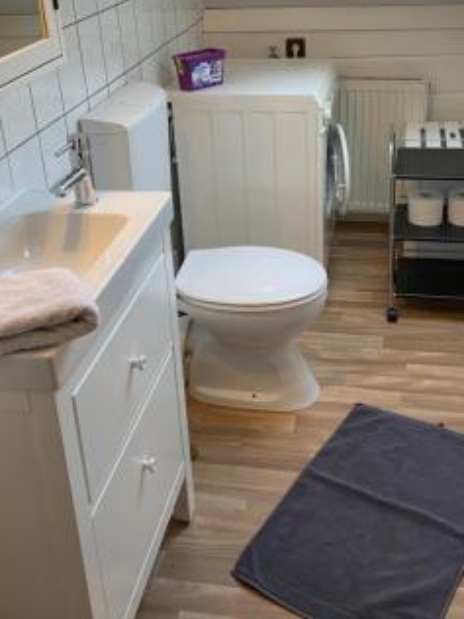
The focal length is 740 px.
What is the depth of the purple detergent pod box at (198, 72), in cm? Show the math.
Opposite edges: (174, 69), (224, 69)
True size ≈ 18.0 cm
Size in the image = 224 - 174 = 50 px
Distance = focal length × true size / size in the image = 740 × 18.0 / 50 = 266.4 cm
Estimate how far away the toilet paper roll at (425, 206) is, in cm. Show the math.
Opposite edges: (425, 190), (425, 228)
True size ≈ 14.6 cm
Size in the image = 228 - 190 = 38 px
Distance = focal length × true size / size in the image = 740 × 14.6 / 38 = 284.3 cm
